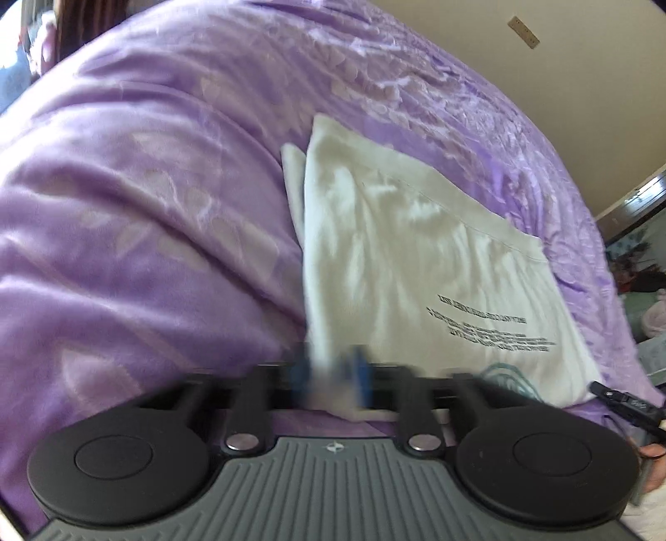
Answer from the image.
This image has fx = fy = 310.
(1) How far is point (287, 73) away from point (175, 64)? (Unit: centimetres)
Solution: I'd say 14.9 cm.
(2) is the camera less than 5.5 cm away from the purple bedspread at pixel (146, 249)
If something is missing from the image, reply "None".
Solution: No.
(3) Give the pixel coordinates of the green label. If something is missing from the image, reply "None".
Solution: None
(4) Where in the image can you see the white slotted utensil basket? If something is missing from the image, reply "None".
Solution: None
